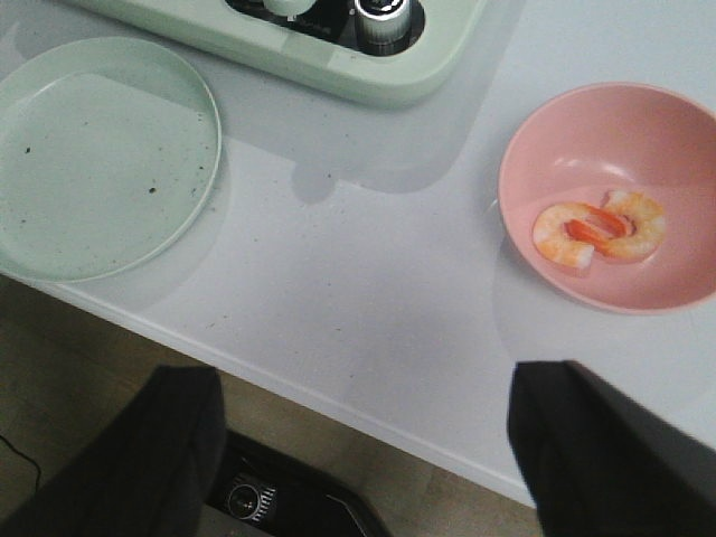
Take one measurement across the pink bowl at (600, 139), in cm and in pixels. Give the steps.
Physical span: about 12.9 cm
Opposite edges: (607, 83), (607, 308)
Apparent span = 308 - 83 = 225 px
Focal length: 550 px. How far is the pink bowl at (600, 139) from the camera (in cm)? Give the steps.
Depth = focal length * physical span / apparent span = 550 * 12.9 / 225 = 31.5 cm
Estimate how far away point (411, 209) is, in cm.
36.8
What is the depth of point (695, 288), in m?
0.292
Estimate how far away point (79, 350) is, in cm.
120.7
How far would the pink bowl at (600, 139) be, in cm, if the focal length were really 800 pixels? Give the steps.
Depth = focal length * physical span / apparent span = 800 * 12.9 / 225 = 45.9 cm
